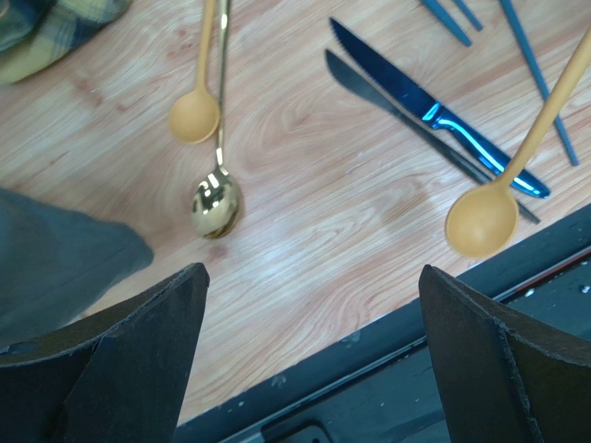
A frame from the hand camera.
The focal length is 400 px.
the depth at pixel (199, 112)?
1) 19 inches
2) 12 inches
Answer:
2
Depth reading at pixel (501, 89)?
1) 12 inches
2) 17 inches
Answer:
1
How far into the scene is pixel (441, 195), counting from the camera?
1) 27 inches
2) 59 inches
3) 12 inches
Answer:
3
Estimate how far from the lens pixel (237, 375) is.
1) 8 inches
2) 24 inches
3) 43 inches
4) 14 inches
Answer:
4
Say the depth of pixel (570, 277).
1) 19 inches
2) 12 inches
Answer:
2
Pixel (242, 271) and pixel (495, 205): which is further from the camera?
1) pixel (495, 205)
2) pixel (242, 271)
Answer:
2
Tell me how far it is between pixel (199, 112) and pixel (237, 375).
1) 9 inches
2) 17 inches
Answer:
1
